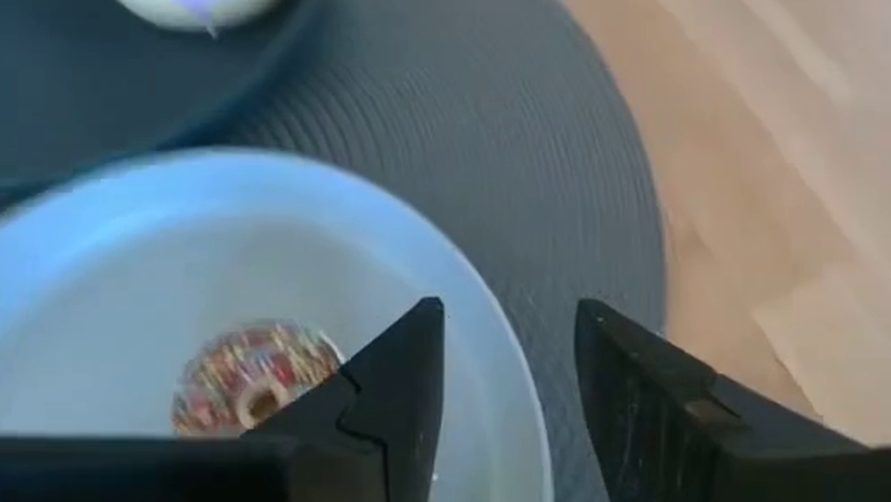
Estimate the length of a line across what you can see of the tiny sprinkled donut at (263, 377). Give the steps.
Physical size ≈ 4.3 cm
Edges: (172, 423), (314, 330)
Size in the image = √((314 - 172)² + (423 - 330)²) = 170 px
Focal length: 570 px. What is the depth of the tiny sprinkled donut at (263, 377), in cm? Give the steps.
Distance = focal length · physical size / size in the image = 570 · 4.3 / 170 = 14.4 cm
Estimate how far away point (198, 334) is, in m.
0.172
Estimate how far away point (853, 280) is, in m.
0.182
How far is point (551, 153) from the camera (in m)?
0.204
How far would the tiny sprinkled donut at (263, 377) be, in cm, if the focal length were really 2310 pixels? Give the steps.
Distance = focal length · physical size / size in the image = 2310 · 4.3 / 170 = 58.4 cm
